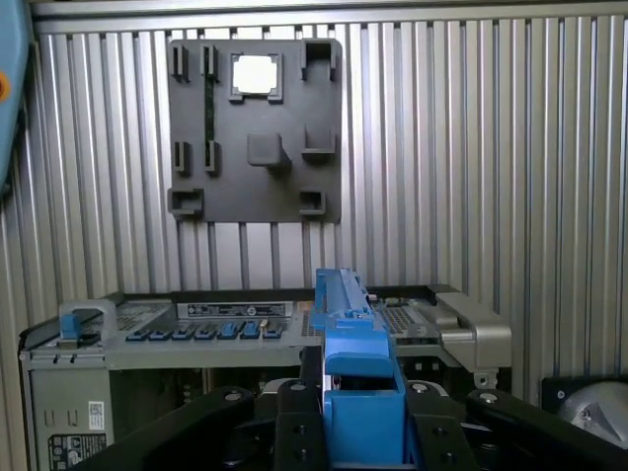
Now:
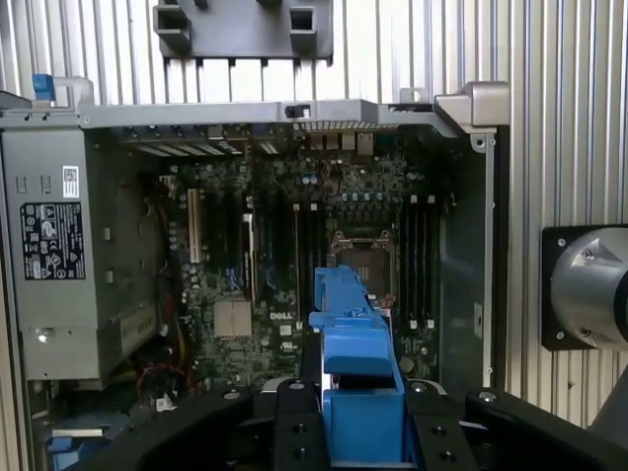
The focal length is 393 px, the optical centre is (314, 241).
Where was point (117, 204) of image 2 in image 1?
[137, 408]
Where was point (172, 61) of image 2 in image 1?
[184, 224]
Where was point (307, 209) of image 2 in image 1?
hidden
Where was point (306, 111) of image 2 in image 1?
hidden
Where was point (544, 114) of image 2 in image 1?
[545, 272]
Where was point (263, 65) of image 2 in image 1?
[272, 226]
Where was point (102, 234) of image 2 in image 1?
hidden
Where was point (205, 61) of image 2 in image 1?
[217, 224]
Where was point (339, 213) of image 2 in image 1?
hidden
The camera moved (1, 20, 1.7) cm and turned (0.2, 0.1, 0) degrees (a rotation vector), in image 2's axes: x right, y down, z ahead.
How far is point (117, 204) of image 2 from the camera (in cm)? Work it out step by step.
Same point in image 1: (137, 408)
Lens distortion: small
Corrected for the turn = (137, 408) rotated by (-0.2, -0.1, 0) degrees = (136, 410)
Shift in y = 410 − 204 = 206 px
Pixels from centre = 410 − 241 = 169 px
Depth = (focal length × move down − pixels from centre × move ahead) / shift = (393 × 20 − 169 × 1.7) / 206 = (7860 − 287.3) / 206 = 7572.7 / 206 = 36.8 cm
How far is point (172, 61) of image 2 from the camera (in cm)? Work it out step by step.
Same point in image 1: (184, 224)
Lens distortion: small
Corrected for the turn = (184, 224) rotated by (-0.2, -0.1, 0) degrees = (183, 225)
Shift in y = 225 − 61 = 164 px
Pixels from centre = 225 − 241 = -16 px
Depth = (focal length × move down − pixels from centre × move ahead) / shift = (393 × 20 − (-16) × 1.7) / 164 = (7860 − (-27.2)) / 164 = 7887.2 / 164 = 48.1 cm
